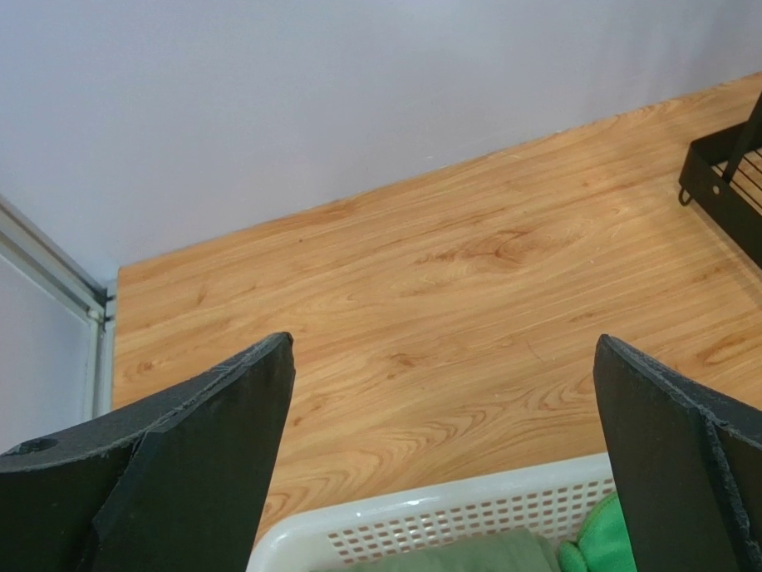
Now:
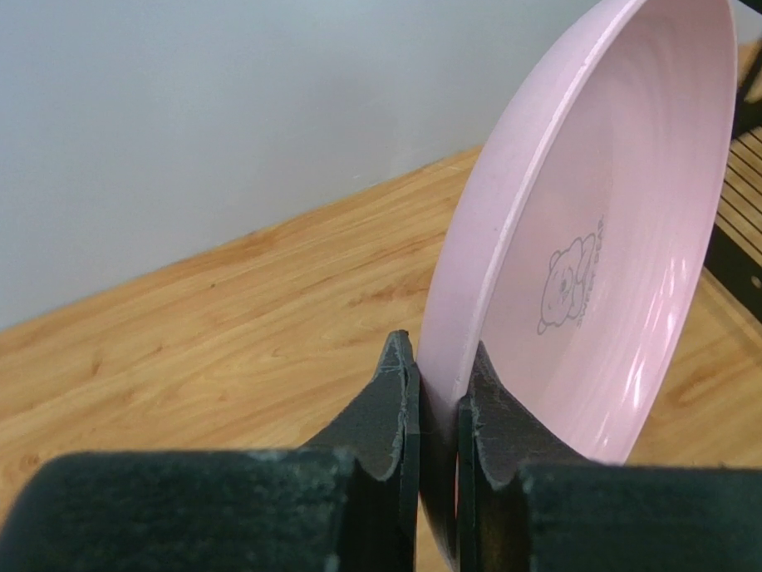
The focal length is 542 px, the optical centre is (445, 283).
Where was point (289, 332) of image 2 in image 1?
[363, 281]
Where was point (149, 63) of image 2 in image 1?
[276, 43]
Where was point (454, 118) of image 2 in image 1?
[519, 111]
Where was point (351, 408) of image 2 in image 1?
on the gripper
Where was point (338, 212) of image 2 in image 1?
[411, 187]
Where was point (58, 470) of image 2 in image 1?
on the gripper
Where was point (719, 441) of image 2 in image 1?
[742, 397]
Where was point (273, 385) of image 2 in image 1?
[347, 322]
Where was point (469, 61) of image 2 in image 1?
[536, 59]
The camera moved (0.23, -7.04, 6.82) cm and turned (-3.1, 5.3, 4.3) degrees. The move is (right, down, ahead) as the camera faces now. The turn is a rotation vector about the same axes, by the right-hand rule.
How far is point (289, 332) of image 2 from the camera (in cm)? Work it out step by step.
Match in image 1: (363, 281)
Lens distortion: small
With the camera's turn undone = (363, 281) rotated by (3.1, -5.3, -4.3) degrees = (310, 260)
Shift in y = 260 - 332 = -72 px
Pixels from centre = 260 - 283 = -23 px
Depth = (focal length · move down - pixels from centre · move ahead) / shift = (542 · (-7.04) - (-23) · 6.82) / (-72) = (-3815.68 - (-156.86)) / (-72) = -3658.82 / (-72) = 50.8 cm
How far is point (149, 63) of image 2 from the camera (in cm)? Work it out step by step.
Match in image 1: (276, 43)
Lens distortion: small
With the camera's turn undone = (276, 43) rotated by (3.1, -5.3, -4.3) degrees = (194, 14)
Shift in y = 14 - 63 = -49 px
Pixels from centre = 14 - 283 = -269 px
Depth = (focal length · move down - pixels from centre · move ahead) / shift = (542 · (-7.04) - (-269) · 6.82) / (-49) = (-3815.68 - (-1834.58)) / (-49) = -1981.1 / (-49) = 40.4 cm
